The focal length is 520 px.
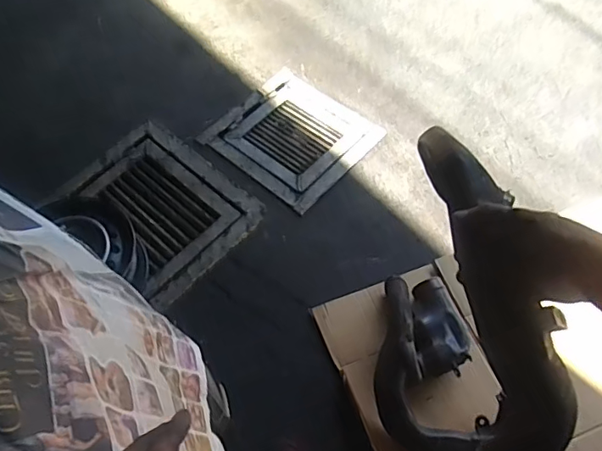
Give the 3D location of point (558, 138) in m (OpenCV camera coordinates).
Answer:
(0.915, -0.309, 1.832)

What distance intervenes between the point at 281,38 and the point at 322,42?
0.592ft

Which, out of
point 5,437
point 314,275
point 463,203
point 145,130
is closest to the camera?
point 5,437

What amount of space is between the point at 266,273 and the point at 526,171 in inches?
37.57

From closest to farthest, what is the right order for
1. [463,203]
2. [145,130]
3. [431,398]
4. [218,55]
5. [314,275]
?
1. [463,203]
2. [431,398]
3. [314,275]
4. [145,130]
5. [218,55]

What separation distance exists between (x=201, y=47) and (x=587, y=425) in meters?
1.935

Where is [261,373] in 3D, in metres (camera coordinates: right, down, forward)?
(-0.111, 0.415, 1.444)

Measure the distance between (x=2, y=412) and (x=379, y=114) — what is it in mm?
1724

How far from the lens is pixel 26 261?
567 millimetres

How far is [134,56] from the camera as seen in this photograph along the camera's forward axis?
2273mm

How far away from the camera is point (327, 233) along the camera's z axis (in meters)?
1.681

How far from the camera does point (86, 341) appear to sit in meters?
0.576

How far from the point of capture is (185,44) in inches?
87.88

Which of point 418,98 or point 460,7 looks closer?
point 418,98

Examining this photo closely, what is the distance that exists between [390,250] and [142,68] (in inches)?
52.90

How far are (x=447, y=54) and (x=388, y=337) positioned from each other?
1328 millimetres

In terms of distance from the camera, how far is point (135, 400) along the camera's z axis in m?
0.617

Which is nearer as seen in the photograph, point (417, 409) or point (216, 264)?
point (417, 409)

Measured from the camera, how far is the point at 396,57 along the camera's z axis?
6.952ft

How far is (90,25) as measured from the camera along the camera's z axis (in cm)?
242.8

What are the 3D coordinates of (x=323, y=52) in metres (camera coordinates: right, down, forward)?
(0.093, -0.715, 2.136)

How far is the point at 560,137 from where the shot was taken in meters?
1.840

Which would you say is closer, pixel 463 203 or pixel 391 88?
pixel 463 203
